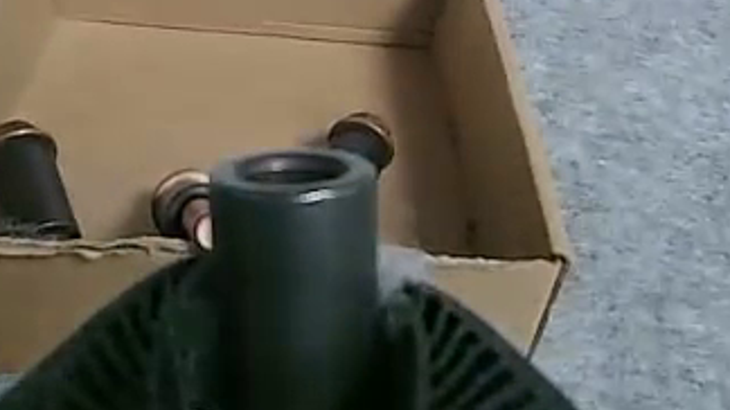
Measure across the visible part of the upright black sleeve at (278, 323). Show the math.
Real size ~ 1.9 cm
Edges: (220, 325), (380, 322)
Apparent size = sqrt((380 - 220)**2 + (325 - 322)**2) = 160 px
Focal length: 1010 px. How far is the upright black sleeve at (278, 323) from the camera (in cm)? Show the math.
Depth = focal length * real size / apparent size = 1010 * 1.9 / 160 = 12.0 cm
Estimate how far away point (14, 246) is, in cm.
22.5
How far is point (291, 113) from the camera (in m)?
0.34
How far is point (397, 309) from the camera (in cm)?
12.4
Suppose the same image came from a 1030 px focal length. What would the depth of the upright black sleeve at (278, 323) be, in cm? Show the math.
Depth = focal length * real size / apparent size = 1030 * 1.9 / 160 = 12.2 cm
